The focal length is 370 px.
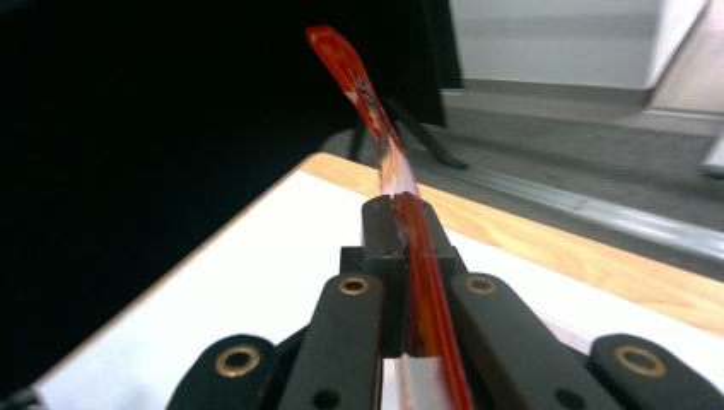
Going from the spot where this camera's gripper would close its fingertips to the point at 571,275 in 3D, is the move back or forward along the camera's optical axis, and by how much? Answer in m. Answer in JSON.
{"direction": "forward", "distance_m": 0.223}

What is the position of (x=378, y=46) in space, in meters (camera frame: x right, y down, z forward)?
(0.060, -0.563, 1.324)

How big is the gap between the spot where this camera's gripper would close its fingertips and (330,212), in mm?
381

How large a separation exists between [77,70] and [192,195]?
1.516 ft

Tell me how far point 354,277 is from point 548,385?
38mm

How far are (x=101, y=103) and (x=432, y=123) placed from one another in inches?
42.21

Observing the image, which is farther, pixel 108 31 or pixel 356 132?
pixel 356 132

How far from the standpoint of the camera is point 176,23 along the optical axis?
106.8 centimetres

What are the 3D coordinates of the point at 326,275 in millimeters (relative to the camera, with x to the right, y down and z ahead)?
(-38, 80, 415)

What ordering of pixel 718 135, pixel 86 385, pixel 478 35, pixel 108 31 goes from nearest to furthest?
pixel 86 385
pixel 108 31
pixel 718 135
pixel 478 35

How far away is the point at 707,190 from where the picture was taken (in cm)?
104.3

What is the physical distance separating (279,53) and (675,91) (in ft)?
4.583

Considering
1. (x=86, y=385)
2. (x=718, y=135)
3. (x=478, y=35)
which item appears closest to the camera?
(x=86, y=385)

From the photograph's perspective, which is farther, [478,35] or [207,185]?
[478,35]

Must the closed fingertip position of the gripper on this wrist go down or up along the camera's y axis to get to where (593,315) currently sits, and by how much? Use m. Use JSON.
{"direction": "down", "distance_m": 0.083}

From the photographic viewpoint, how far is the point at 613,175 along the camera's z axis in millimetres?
1182

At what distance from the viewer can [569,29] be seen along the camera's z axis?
4.358 ft

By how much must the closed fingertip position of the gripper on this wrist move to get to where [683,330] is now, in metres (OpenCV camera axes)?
(0.225, 0.085, 0.155)

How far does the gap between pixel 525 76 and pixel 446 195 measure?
4.456ft

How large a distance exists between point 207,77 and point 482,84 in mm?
1194

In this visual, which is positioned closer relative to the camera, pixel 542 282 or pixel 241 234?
pixel 542 282

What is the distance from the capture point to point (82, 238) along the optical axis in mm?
1064

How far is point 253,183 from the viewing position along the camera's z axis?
139.3cm

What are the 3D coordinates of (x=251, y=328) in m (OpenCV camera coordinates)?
(-0.117, 0.133, 0.395)

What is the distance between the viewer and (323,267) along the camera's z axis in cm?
42.5

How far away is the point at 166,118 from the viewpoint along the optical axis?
3.692 ft

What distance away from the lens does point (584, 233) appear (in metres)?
1.071
